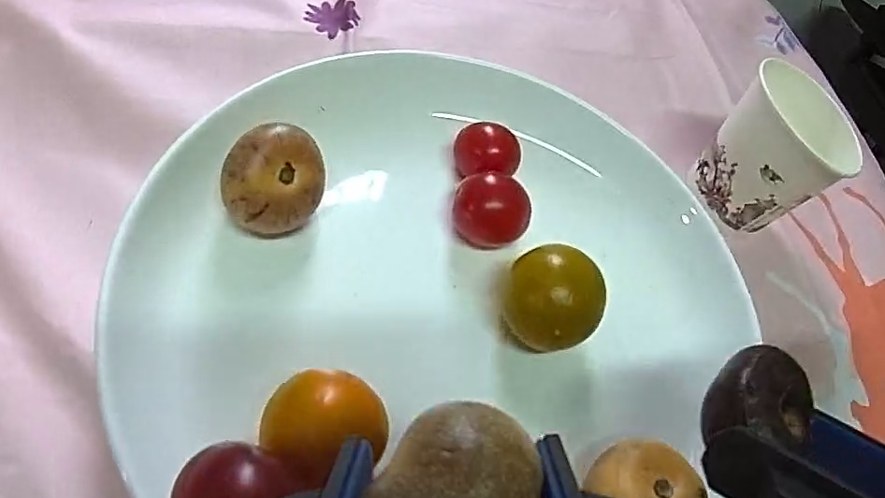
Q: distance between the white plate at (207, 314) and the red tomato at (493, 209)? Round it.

5in

